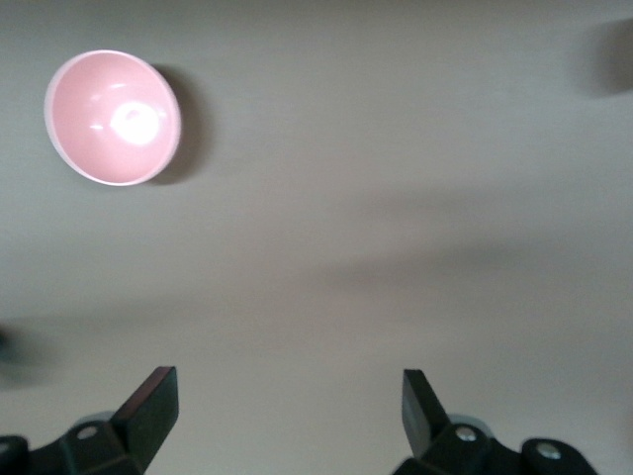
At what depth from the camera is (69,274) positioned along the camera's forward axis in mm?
489

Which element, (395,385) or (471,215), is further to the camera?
(395,385)

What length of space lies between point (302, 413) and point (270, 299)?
6.93 inches

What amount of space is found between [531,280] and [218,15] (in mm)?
499

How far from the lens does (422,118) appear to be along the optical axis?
44.9cm

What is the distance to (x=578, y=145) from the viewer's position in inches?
18.00

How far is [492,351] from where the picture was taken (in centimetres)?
51.8

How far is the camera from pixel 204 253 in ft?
1.588

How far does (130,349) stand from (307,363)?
0.787 feet

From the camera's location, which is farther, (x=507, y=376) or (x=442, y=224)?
(x=507, y=376)

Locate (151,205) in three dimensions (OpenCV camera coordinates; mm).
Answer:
(-206, -42, 470)

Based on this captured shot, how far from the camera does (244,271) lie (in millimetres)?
490

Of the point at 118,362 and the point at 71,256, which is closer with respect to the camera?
the point at 71,256

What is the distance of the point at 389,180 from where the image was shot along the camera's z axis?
46.5 cm

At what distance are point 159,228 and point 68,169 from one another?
5.00 inches

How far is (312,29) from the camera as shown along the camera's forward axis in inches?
16.81

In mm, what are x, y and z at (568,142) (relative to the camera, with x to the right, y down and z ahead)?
(300, -116, 456)

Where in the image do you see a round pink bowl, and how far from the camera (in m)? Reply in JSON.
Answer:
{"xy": [112, 116], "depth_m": 0.434}
